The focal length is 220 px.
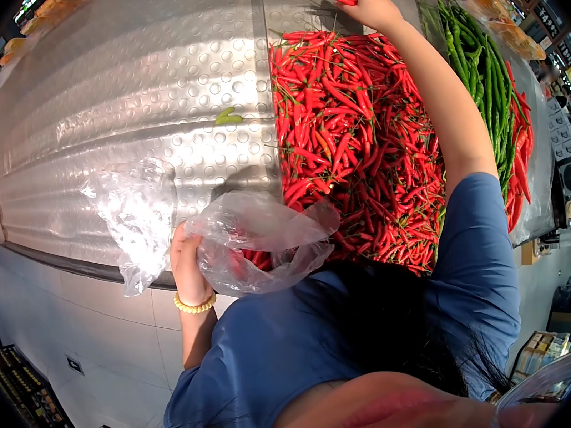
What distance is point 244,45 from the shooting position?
1.052 ft

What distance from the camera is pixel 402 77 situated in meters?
0.32

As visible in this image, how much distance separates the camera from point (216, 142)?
0.39m

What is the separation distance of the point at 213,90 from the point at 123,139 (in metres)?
0.23

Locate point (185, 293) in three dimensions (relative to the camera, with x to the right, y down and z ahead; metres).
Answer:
(-0.135, 0.108, 0.260)

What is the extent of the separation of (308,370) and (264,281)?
0.12 m

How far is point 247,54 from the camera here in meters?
0.33

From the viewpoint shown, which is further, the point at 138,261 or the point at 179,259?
the point at 138,261

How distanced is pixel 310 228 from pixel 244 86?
0.29 meters

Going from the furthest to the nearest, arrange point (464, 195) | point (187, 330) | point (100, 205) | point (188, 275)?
point (100, 205), point (187, 330), point (188, 275), point (464, 195)

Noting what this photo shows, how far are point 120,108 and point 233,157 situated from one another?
0.29 meters

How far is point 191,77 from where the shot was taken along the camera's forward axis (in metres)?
0.34

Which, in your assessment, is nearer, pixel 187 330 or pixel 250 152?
pixel 187 330

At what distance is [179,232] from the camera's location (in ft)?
0.91

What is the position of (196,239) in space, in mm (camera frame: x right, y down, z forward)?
(-116, 34, 269)

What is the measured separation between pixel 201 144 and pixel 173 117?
3.35 inches

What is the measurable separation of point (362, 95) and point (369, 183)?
159mm

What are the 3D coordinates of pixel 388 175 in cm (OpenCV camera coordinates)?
(19.3, -7.1, 37.3)

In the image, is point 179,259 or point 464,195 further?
point 179,259

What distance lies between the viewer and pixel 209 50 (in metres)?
0.31

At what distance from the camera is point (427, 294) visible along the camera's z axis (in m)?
0.17

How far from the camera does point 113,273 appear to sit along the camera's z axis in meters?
0.42

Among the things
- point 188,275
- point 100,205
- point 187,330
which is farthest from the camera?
point 100,205
